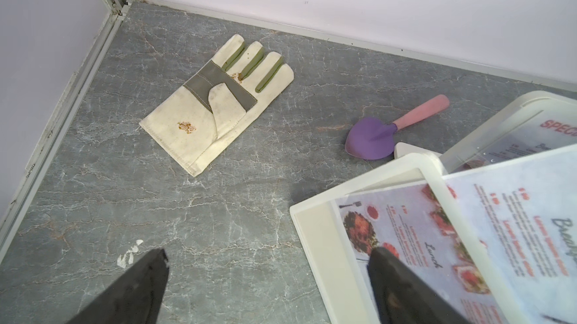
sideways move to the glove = left 0.099 m
